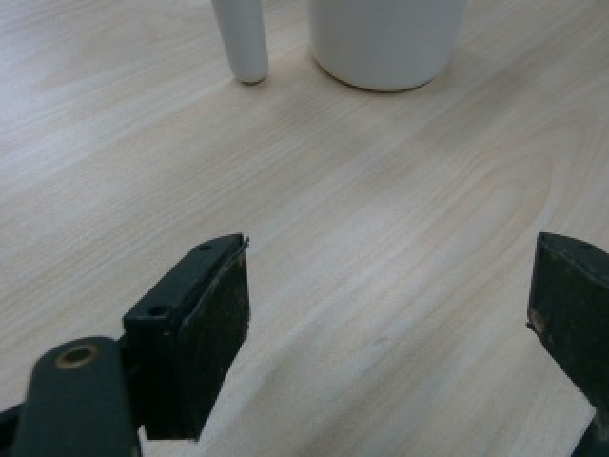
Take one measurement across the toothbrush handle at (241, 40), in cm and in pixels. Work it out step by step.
Real span ≈ 1.7 cm
Edges: (224, 44), (263, 35)
Span in the image = √((263 - 224)² + (44 - 35)²) = 40 px
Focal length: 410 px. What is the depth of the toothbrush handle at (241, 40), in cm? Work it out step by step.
Depth = focal length · real span / span in the image = 410 · 1.7 / 40 = 17.4 cm
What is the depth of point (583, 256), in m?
0.082
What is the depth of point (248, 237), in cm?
14.5
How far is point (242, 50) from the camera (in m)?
0.174
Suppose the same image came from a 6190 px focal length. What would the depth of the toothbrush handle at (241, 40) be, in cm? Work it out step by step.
Depth = focal length · real span / span in the image = 6190 · 1.7 / 40 = 263.1 cm
